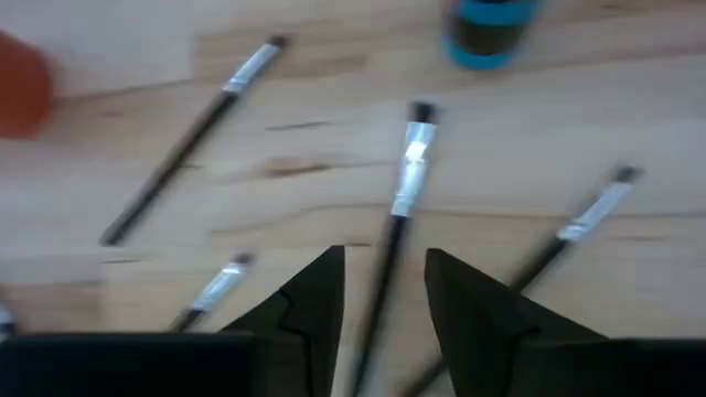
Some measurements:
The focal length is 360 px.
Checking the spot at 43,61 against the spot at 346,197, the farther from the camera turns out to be the spot at 43,61.
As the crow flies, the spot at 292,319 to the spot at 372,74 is 13.0 centimetres.
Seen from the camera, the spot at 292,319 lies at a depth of 6.3 centimetres.
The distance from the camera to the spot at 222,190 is 18.0 centimetres.
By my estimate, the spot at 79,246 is 19.9 centimetres from the camera.
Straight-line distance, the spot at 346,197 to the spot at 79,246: 15.6 centimetres.
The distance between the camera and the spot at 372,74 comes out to 16.5 centimetres.
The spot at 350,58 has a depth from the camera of 16.8 centimetres.
